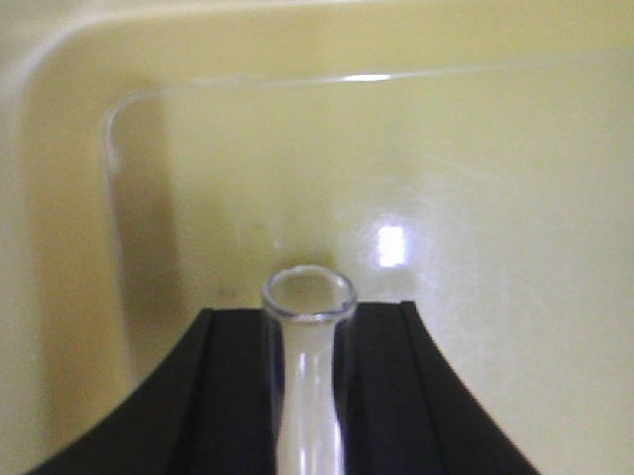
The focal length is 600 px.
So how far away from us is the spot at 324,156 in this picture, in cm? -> 15.7
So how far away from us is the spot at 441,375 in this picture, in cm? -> 9.2
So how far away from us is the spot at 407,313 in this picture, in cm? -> 10.9
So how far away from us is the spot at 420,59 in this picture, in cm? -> 15.0
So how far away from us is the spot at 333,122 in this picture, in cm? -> 15.5
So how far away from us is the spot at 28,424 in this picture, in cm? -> 12.3
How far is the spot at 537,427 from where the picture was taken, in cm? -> 18.1
